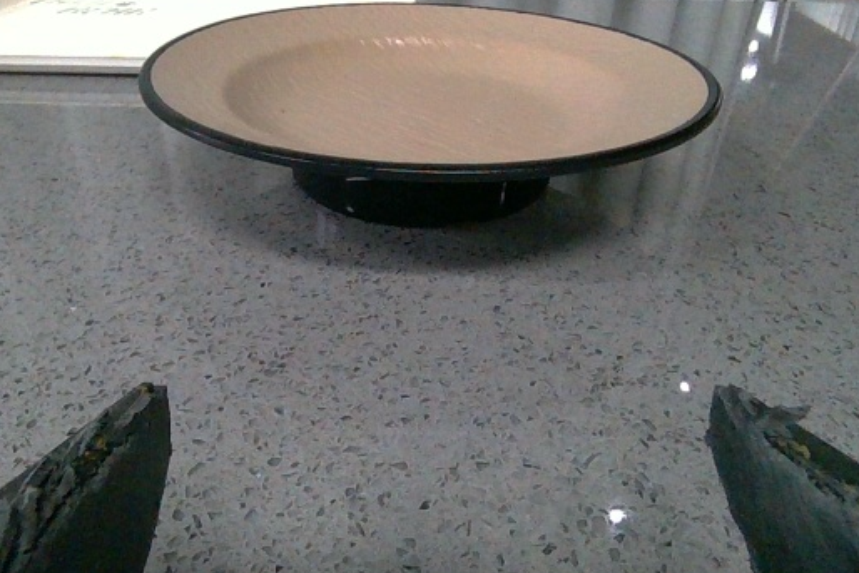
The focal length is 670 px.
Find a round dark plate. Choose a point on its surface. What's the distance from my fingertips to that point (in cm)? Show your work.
Where the fingertips would meet: pixel (423, 404), depth ≈ 10.0 cm
Round dark plate: pixel (430, 81), depth ≈ 33.3 cm
Ahead = object depth - fingertip depth = 33.3 - 10.0 = 23.3 cm
Right of the fingertips ≈ 2.1 cm
Down from the fingertips ≈ -11.0 cm
Distance = √(ahead² + right² + down²) = √(23.3² + 2.1² + (-11.0)²) = 25.9 cm
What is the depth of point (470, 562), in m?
0.132
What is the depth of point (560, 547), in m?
0.135
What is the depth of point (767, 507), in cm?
8.6
